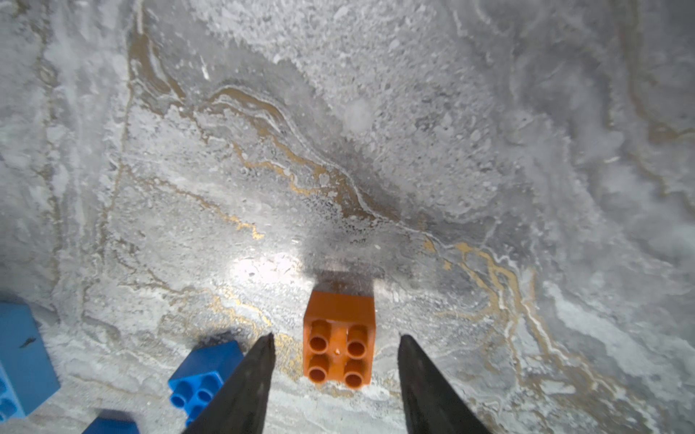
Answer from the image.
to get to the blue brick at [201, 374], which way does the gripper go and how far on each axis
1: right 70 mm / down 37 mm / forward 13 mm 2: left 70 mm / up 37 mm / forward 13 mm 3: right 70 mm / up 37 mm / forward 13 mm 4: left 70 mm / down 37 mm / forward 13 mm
4
